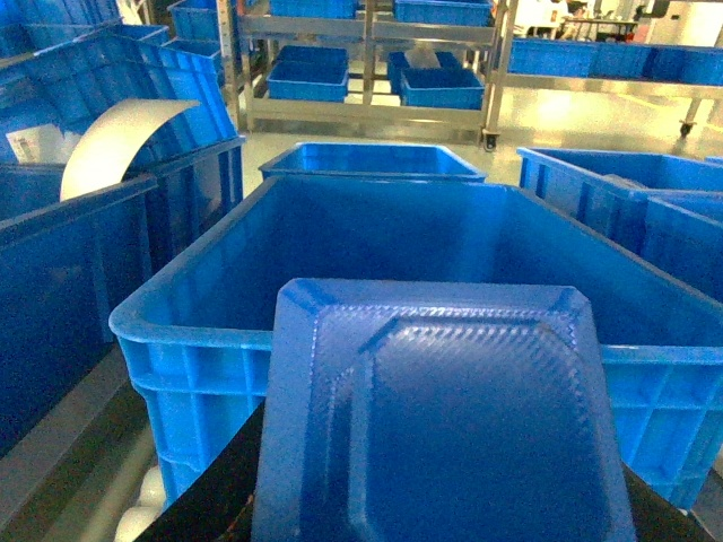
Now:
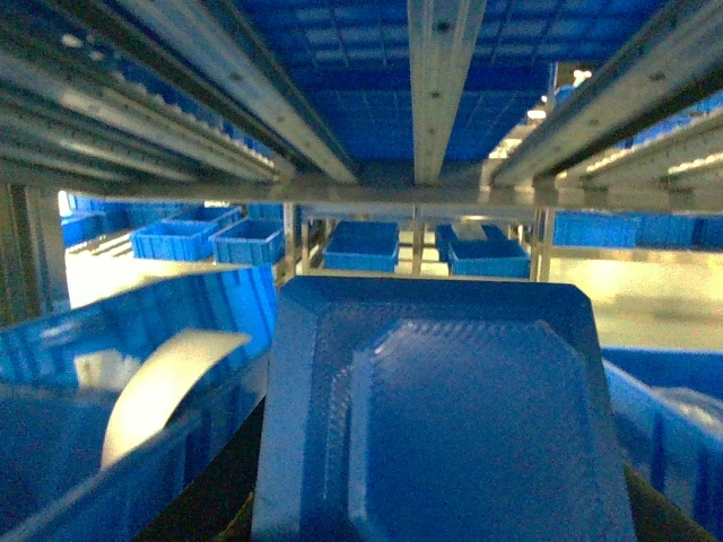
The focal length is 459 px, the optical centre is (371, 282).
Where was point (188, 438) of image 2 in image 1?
[146, 197]
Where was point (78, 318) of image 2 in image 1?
[0, 83]
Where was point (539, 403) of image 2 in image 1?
on the gripper
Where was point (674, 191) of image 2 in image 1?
out of view
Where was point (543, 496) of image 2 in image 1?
on the gripper
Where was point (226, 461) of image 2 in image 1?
on the gripper
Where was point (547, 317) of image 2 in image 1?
on the gripper
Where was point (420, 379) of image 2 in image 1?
moved
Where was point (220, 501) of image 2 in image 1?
on the gripper
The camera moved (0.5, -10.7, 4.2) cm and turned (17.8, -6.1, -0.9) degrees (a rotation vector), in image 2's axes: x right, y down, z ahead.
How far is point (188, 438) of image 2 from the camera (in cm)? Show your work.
Same point in image 1: (146, 197)
Lens distortion: small
Without the rotation = (146, 197) rotated by (-17.8, 6.1, 0.9) degrees = (206, 339)
Disparity in y = 339 - 438 = -99 px
Pixels from centre = 339 - 282 = 57 px
Depth = (focal length × move down - pixels from centre × move ahead) / disparity = (459 × (-10.7) - 57 × 4.2) / (-99) = (-4911.3 - 239.4) / (-99) = -5150.7 / (-99) = 52.0 cm
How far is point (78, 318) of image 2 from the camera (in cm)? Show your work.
Same point in image 1: (0, 83)
Lens distortion: small
Without the rotation = (0, 83) rotated by (-17.8, 6.1, 0.9) degrees = (100, 240)
Disparity in y = 240 - 318 = -78 px
Pixels from centre = 240 - 282 = -42 px
Depth = (focal length × move down - pixels from centre × move ahead) / disparity = (459 × (-10.7) - (-42) × 4.2) / (-78) = (-4911.3 - (-176.4)) / (-78) = -4734.9 / (-78) = 60.7 cm
